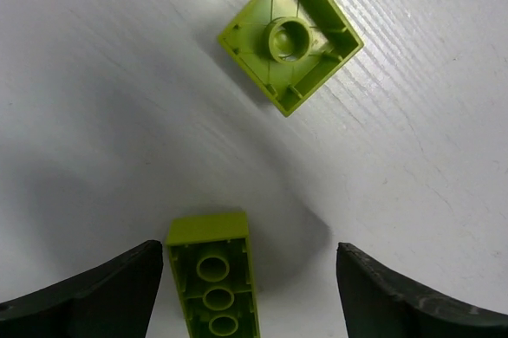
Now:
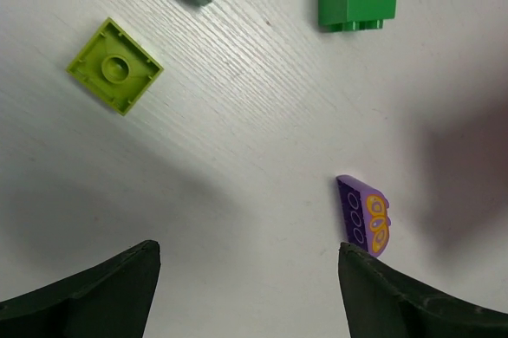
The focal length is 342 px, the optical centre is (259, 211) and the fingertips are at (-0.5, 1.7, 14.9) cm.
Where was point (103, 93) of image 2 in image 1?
[255, 75]
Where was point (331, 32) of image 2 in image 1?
out of view
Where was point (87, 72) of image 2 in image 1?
[238, 42]
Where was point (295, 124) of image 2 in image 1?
out of view
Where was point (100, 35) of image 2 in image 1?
out of view
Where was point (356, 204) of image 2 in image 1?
out of view
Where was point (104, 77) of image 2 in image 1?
[267, 52]
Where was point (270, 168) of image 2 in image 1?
[459, 202]
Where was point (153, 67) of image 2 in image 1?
[346, 40]
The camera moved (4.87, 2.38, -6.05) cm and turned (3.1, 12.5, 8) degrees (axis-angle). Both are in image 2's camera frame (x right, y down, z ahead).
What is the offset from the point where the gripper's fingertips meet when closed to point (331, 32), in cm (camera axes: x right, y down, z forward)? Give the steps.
Match in image 1: out of view, so can't triangulate
Estimated depth ≈ 21.1 cm
Right of the camera ≈ 4.5 cm
Down from the camera ≈ -11.2 cm
Offset = (right, down, depth) − fingertips = (4.5, -11.2, 21.1) − (-0.5, 1.7, 14.9) = (5.0, -12.9, 6.2) cm
Between the fingers? no
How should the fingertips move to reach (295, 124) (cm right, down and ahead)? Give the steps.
Match in image 1: out of view, so can't triangulate
Estimated depth ≈ 22.8 cm
Right of the camera = (x − centre x) × depth ÷ focal length = (295 − 259) × 22.8 ÷ 342 = 2.4 cm
Down from the camera = (y − centre y) × depth ÷ focal length = (124 − 211) × 22.8 ÷ 342 = -5.8 cm
Offset = (right, down, depth) − fingertips = (2.4, -5.8, 22.8) − (-0.5, 1.7, 14.9) = (2.9, -7.5, 7.9) cm
Between the fingers? no
